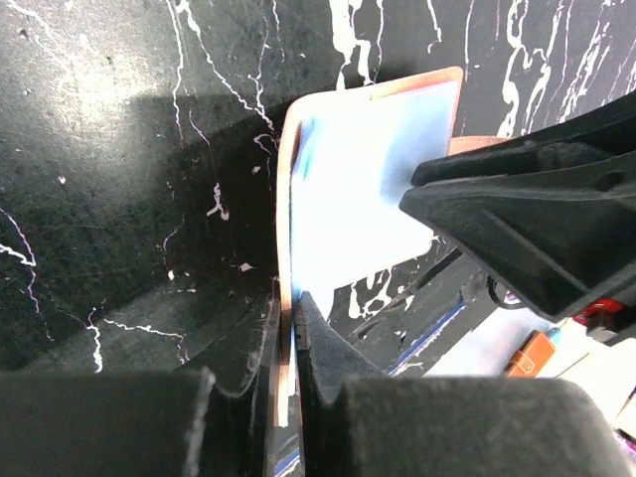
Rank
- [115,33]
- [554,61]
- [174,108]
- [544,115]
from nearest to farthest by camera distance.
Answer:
[115,33], [174,108], [554,61], [544,115]

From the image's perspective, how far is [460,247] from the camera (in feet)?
0.63

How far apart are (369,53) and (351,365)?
0.459 feet

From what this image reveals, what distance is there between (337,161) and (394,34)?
59mm

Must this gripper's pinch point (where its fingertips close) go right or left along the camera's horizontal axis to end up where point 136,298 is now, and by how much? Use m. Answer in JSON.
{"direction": "left", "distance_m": 0.054}

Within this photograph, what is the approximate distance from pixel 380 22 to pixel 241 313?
13.6 centimetres

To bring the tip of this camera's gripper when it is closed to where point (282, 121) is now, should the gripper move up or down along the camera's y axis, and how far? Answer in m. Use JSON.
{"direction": "up", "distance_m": 0.063}

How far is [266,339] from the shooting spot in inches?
3.75

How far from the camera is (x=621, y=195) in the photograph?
13.5cm

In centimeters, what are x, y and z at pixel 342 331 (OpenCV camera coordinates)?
(1.5, 5.7, 26.3)

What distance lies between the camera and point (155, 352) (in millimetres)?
165

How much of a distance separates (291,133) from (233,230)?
0.04 m

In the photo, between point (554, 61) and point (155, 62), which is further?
point (554, 61)

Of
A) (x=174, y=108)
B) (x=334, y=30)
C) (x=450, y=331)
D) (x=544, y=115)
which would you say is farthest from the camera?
(x=450, y=331)

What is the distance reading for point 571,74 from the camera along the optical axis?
0.34m

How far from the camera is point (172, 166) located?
0.14 meters

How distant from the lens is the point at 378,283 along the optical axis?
0.877 feet

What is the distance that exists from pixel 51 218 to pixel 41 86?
0.118 ft

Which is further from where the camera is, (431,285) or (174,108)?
(431,285)

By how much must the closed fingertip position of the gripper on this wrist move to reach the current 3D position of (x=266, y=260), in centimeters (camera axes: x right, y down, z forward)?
(-1.2, -0.9, 3.9)

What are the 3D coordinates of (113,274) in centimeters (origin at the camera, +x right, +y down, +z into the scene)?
(-6.8, 1.2, 13.9)

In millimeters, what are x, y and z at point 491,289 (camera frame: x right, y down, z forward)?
(168, 50, 426)

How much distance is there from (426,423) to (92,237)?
0.12 m

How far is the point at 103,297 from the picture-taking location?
0.458ft

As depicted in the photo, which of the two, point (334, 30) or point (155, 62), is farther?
point (334, 30)

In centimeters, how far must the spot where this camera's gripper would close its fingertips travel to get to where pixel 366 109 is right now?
8.5

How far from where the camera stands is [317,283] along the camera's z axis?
0.688 ft
